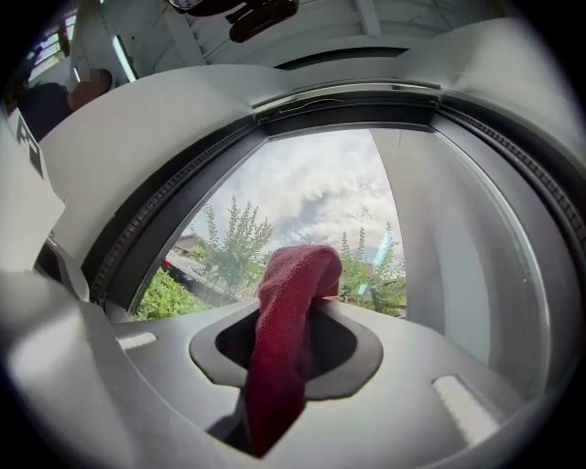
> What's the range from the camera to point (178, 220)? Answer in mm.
267 mm.
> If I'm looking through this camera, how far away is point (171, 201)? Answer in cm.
24.9 cm.
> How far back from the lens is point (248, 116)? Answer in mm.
465 mm.
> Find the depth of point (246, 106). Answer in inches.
17.7 in.
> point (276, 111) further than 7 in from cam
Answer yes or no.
Yes.
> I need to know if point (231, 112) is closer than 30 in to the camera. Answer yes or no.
Yes.
